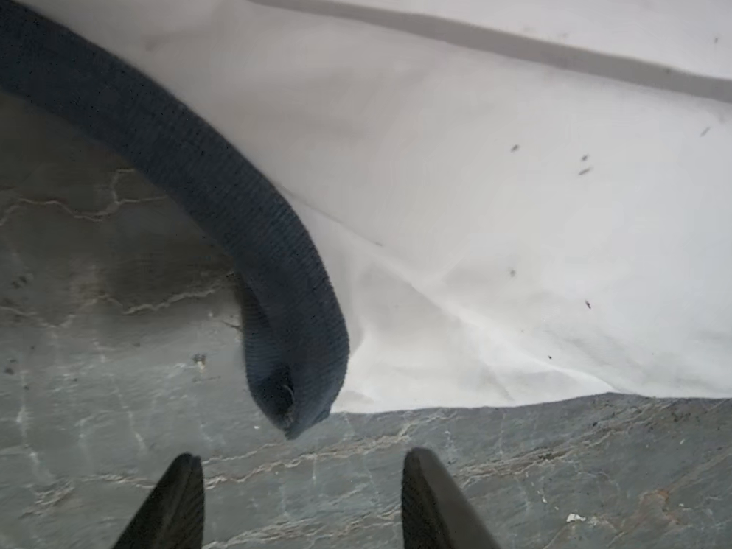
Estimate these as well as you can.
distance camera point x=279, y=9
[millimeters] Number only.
105

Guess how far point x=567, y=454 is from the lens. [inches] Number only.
7.7

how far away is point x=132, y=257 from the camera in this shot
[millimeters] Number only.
117

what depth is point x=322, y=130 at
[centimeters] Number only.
11.9

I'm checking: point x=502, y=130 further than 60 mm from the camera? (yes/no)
Yes

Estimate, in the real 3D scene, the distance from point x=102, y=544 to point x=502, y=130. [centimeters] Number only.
15.8

